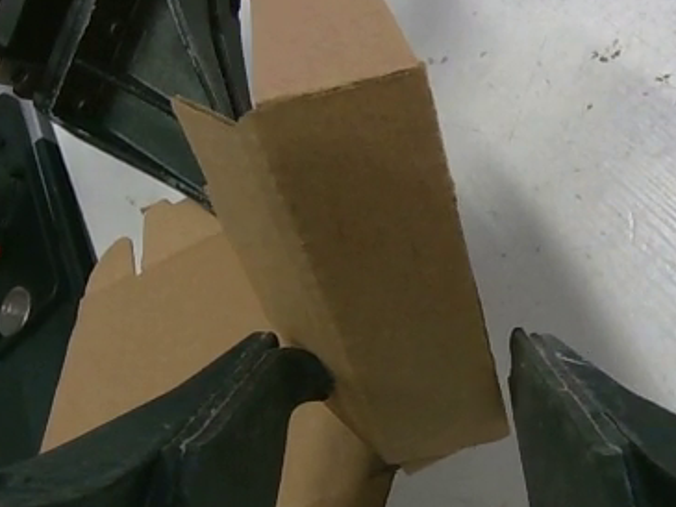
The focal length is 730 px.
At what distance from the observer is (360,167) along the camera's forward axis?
0.109 metres

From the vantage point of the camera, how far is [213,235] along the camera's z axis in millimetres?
254

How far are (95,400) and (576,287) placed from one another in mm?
163

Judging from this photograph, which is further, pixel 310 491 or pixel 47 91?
pixel 47 91

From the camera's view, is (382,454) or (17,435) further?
(17,435)

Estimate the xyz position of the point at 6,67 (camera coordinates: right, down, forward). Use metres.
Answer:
(-0.109, -0.062, 0.249)

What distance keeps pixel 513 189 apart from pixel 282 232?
7.22 inches

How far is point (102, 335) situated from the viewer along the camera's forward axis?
0.810 ft

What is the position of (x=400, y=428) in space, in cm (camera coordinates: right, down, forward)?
(1.2, 3.3, 14.0)

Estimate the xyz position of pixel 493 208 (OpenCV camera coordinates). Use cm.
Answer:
(6.2, -1.8, 28.5)

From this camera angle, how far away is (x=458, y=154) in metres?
0.303

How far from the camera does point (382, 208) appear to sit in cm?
11.3

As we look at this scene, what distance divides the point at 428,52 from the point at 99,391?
203 millimetres

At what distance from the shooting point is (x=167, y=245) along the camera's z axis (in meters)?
0.264

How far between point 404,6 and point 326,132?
0.867 feet

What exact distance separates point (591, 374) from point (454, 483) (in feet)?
0.536

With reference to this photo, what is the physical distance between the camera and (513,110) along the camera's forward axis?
0.293 metres

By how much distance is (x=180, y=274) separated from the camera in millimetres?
250

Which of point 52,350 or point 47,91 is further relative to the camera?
point 52,350

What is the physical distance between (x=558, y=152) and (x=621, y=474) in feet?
0.699

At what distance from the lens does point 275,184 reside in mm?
112

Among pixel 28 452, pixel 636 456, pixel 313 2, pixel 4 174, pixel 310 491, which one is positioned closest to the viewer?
pixel 636 456

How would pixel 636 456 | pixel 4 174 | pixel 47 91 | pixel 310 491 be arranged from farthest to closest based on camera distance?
pixel 4 174
pixel 47 91
pixel 310 491
pixel 636 456
